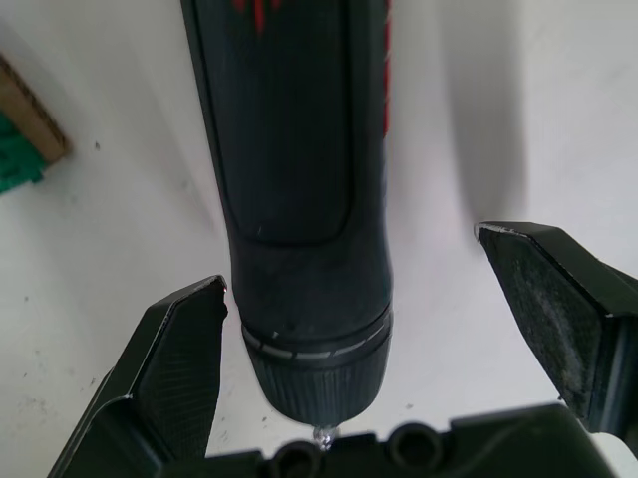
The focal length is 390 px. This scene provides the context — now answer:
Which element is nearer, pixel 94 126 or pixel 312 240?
pixel 312 240

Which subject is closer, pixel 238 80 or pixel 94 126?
pixel 238 80

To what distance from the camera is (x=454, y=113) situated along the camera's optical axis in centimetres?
9.7

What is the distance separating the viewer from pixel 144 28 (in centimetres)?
8.3

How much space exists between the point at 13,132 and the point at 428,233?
11.6cm

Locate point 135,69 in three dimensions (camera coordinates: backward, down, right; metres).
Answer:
(-0.089, -0.039, -0.043)

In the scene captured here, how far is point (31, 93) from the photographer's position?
99mm

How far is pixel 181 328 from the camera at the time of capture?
3.20 inches

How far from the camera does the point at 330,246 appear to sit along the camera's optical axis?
3.12 inches

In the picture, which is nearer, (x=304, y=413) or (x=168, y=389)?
(x=168, y=389)

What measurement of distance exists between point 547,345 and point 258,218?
6.3 centimetres

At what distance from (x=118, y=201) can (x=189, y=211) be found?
0.068 ft

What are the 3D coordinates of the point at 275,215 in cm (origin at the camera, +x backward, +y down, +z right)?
(-7.6, -0.4, -0.9)

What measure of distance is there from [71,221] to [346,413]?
9.7 centimetres

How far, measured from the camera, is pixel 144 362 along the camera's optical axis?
0.067 m

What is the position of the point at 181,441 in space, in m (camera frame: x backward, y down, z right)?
(-0.071, 0.038, -0.025)

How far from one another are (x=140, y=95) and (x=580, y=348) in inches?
4.19

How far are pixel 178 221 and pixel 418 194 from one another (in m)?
0.068

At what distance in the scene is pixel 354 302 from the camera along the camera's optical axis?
0.086 m

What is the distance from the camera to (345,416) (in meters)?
0.098

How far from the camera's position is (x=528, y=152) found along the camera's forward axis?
100 millimetres
